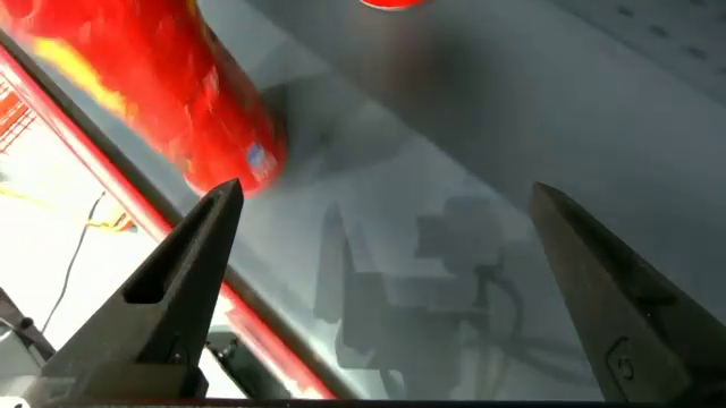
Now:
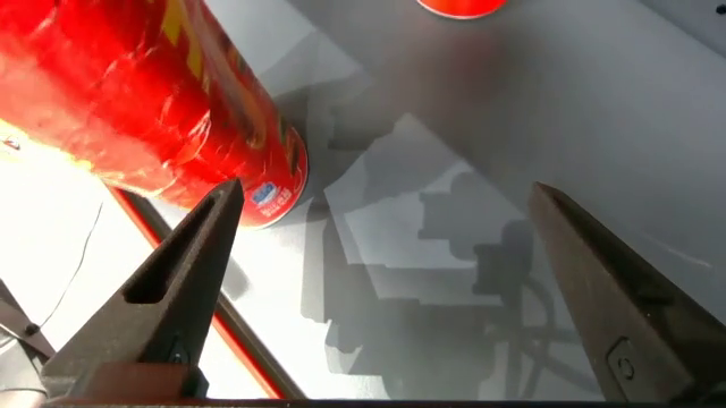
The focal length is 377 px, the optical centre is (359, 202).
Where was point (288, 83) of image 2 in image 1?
[269, 81]
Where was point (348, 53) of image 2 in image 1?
[320, 54]
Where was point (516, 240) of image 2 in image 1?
[468, 199]
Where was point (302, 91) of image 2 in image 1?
[281, 87]
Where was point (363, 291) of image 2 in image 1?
[341, 247]
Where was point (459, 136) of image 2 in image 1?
[417, 117]
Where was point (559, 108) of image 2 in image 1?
[499, 91]
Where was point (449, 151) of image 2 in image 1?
[409, 130]
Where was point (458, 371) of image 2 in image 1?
[425, 306]
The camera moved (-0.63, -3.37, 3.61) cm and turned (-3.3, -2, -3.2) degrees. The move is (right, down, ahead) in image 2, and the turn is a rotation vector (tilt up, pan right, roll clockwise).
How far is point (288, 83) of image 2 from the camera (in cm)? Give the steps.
Match in image 1: (269, 81)
Lens distortion: small
With the camera's turn undone = (269, 81) rotated by (3.3, 2, 3.2) degrees = (289, 53)
Disparity in y = 53 - 83 = -30 px
Pixels from centre = 53 - 202 = -149 px
Depth = (focal length × move down - pixels from centre × move ahead) / disparity = (377 × (-3.37) - (-149) × 3.61) / (-30) = (-1270.49 - (-537.89)) / (-30) = -732.6 / (-30) = 24.4 cm
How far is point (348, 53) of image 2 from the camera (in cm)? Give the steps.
Match in image 1: (320, 54)
Lens distortion: small
With the camera's turn undone = (320, 54) rotated by (3.3, 2, 3.2) degrees = (342, 27)
Disparity in y = 27 - 53 = -26 px
Pixels from centre = 27 - 202 = -175 px
Depth = (focal length × move down - pixels from centre × move ahead) / disparity = (377 × (-3.37) - (-175) × 3.61) / (-26) = (-1270.49 - (-631.75)) / (-26) = -638.74 / (-26) = 24.6 cm
